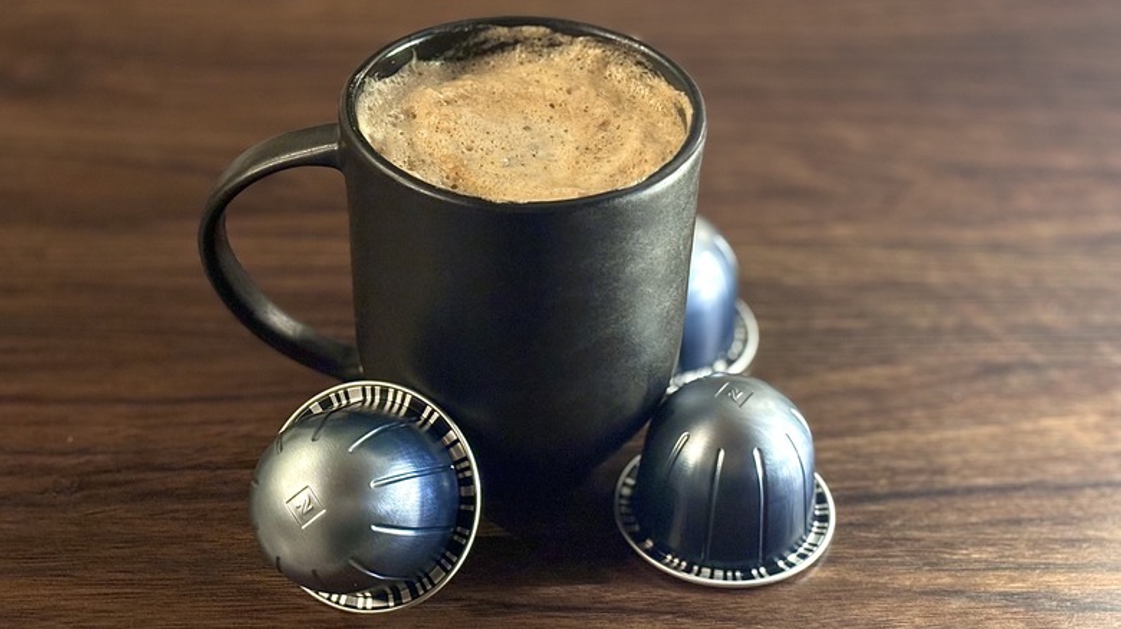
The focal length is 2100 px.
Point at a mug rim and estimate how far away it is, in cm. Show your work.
Pixel: (555, 25)
Opposite edges: (339, 108), (702, 108)
Size in the image = 702 - 339 = 363 px
Physical size: about 9.3 cm
Depth = focal length * physical size / size in the image = 2100 * 9.3 / 363 = 53.8 cm
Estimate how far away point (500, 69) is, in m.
0.58
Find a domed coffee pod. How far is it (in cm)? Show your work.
Pixel: (367, 497)
Opposite edges: (326, 600), (410, 391)
Size in the image = sqrt((410 - 326)^2 + (600 - 391)^2) = 225 px
Physical size: about 5.7 cm
Depth = focal length * physical size / size in the image = 2100 * 5.7 / 225 = 53.2 cm
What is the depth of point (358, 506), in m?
0.52
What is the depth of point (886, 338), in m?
0.66
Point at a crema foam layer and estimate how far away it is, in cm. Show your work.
Pixel: (526, 118)
Opposite edges: (360, 118), (690, 118)
Size in the image = 690 - 360 = 330 px
Physical size: about 8.8 cm
Depth = focal length * physical size / size in the image = 2100 * 8.8 / 330 = 56.0 cm
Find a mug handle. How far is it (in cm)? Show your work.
Pixel: (239, 279)
Opposite edges: (259, 144), (285, 353)
Size in the image = sqrt((285 - 259)^2 + (353 - 144)^2) = 211 px
Physical size: about 5.8 cm
Depth = focal length * physical size / size in the image = 2100 * 5.8 / 211 = 57.7 cm
